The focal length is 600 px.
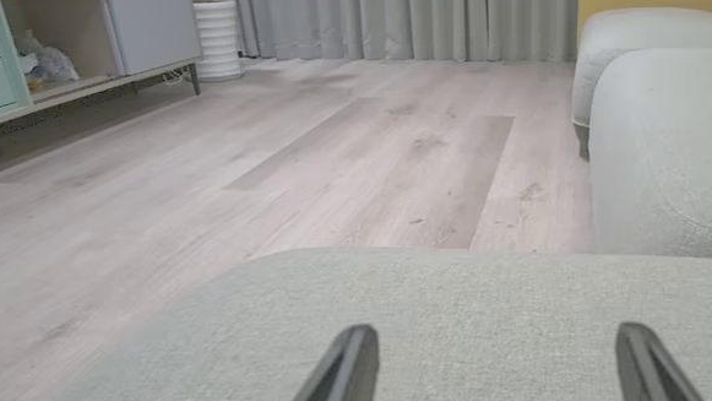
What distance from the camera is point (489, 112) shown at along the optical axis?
7.898ft

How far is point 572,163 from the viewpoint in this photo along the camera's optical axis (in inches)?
68.91

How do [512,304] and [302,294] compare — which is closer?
[512,304]

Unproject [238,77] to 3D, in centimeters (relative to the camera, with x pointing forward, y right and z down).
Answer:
(338.2, -56.8, -60.4)

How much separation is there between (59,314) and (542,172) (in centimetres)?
121.3

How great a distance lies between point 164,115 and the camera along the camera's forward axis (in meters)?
2.69

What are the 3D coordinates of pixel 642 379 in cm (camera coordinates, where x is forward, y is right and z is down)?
(8.2, 4.3, 2.7)

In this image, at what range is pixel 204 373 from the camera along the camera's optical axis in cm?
33.0

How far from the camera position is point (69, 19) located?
254.0 cm

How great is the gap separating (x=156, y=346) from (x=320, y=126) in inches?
79.39

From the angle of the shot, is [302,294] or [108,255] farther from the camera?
[108,255]

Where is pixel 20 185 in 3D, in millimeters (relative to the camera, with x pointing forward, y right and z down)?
(1969, -939, -28)

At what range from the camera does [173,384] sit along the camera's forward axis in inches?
12.83

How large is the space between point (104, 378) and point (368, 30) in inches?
142.01

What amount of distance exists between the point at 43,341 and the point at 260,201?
65.2 centimetres

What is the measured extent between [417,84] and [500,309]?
2.75 metres

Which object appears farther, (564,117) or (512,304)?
(564,117)

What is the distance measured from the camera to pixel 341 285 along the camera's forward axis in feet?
1.32

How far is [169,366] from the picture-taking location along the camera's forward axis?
1.141 ft

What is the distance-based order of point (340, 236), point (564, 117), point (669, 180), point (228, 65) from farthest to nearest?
point (228, 65) → point (564, 117) → point (340, 236) → point (669, 180)

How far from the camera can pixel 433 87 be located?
2930 mm

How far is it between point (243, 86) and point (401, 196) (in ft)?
5.84

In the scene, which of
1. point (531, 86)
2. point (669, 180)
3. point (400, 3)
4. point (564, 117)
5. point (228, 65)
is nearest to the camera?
point (669, 180)
